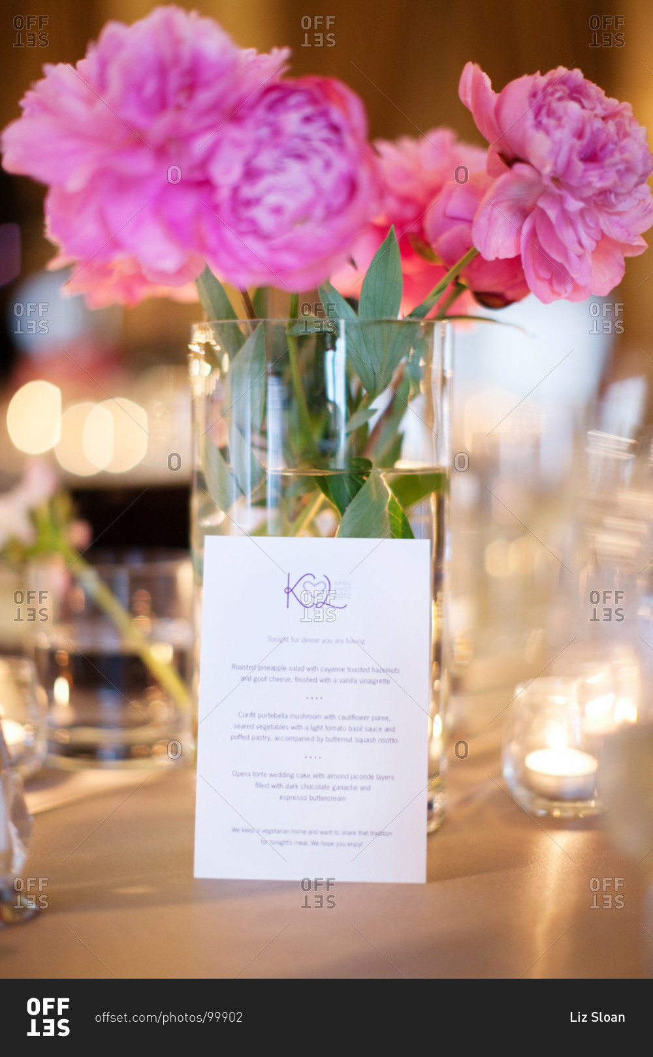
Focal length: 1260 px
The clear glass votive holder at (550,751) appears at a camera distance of 714 mm.
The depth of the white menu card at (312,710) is 628 mm.
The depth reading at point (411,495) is 651 mm.
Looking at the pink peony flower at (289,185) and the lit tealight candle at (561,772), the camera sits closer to the pink peony flower.
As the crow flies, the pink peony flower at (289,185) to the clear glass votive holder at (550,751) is 344 mm.
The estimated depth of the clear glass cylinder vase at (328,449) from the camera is 639 mm.
